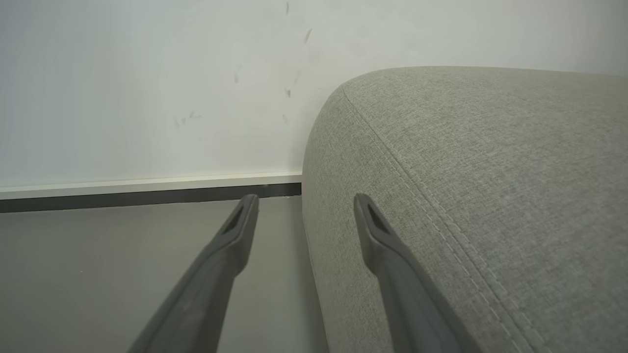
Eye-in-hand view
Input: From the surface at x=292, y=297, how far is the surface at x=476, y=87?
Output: about 375 mm
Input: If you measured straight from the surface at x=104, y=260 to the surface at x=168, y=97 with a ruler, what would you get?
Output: about 318 mm
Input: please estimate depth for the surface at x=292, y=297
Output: about 394 mm
